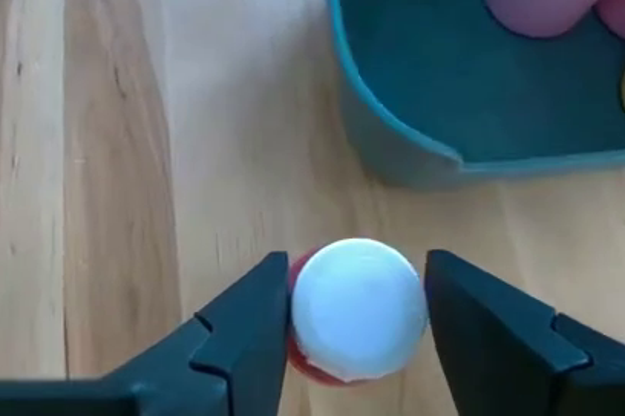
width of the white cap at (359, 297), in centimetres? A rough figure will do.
3 centimetres

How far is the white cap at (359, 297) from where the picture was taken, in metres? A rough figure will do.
0.10 metres

